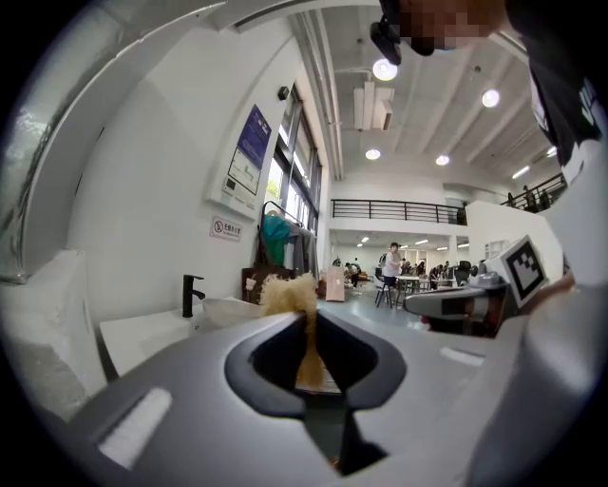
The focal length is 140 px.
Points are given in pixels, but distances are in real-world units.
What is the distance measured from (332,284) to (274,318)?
382.4 centimetres

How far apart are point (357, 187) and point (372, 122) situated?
242.0 centimetres

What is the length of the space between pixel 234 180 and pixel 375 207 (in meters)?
5.328

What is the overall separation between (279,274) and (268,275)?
0.084 m

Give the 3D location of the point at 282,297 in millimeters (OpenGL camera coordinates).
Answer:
(-19, -44, -111)

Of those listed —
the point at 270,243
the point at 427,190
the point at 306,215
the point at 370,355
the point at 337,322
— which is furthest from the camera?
the point at 427,190

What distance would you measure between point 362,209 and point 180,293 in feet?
18.229

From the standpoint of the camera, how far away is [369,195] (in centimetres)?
509.3

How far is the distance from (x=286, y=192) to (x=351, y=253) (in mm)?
4475

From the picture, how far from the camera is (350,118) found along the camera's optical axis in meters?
3.399

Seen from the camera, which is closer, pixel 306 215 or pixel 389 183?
pixel 306 215

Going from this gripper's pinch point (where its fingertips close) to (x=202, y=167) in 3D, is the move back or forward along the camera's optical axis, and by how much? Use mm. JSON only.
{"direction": "forward", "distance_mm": 485}

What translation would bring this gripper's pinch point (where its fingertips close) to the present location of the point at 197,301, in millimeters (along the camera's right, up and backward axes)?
(-570, -254, -494)

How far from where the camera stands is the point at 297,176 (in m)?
2.504

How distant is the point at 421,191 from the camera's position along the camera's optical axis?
14.976 feet

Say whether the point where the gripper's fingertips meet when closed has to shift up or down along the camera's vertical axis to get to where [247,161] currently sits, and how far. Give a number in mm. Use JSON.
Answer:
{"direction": "up", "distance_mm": 614}

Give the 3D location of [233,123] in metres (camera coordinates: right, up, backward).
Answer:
(-0.466, 0.766, -0.702)

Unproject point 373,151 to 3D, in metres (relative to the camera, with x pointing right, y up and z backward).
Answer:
(2.401, 3.221, -4.304)

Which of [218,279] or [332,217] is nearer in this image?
[218,279]

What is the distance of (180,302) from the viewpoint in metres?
0.517

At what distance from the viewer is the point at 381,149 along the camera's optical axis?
175.07 inches

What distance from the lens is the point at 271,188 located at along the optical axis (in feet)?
6.384

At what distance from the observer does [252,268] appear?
3.249 ft

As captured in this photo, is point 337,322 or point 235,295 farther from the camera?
point 235,295

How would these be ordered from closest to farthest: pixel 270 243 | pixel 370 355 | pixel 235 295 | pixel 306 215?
pixel 370 355 < pixel 235 295 < pixel 270 243 < pixel 306 215

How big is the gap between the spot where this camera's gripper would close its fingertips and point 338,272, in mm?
3841

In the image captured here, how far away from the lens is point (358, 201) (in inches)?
203.86
